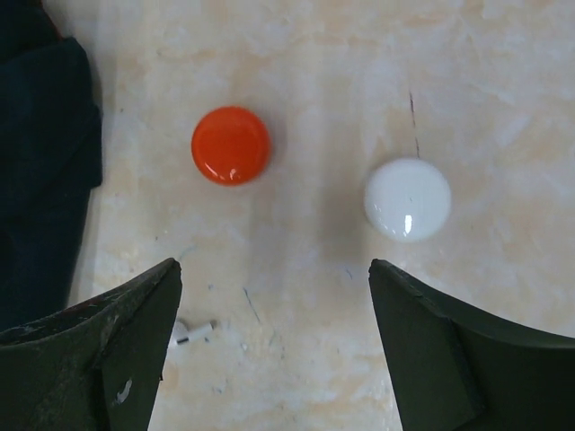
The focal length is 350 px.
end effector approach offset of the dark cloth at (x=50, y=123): 8.9 centimeters
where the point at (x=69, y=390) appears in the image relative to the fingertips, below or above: Below
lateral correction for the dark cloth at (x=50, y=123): Left
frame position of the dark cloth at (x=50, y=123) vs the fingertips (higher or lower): Higher
